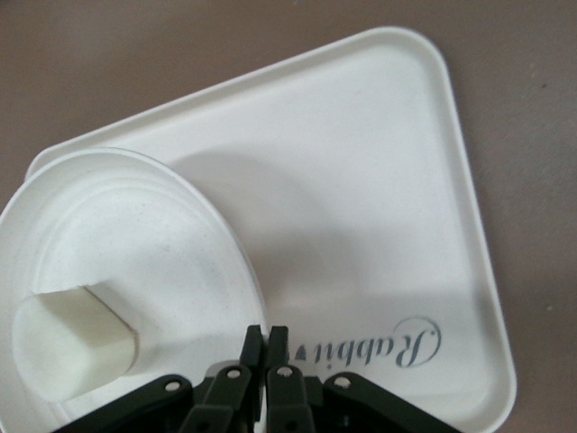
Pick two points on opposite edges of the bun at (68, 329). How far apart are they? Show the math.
True size ≈ 5.6 cm
Opposite edges: (55, 293), (90, 390)
Size in the image = √((90 − 55)² + (390 − 293)²) = 103 px
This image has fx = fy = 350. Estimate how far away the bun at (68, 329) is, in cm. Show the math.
Depth = focal length × true size / size in the image = 350 × 5.6 / 103 = 19.0 cm
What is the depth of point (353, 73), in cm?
20.1
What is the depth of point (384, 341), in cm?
19.8
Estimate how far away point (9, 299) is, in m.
0.21
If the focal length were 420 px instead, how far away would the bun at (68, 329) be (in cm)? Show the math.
Depth = focal length × true size / size in the image = 420 × 5.6 / 103 = 22.8 cm
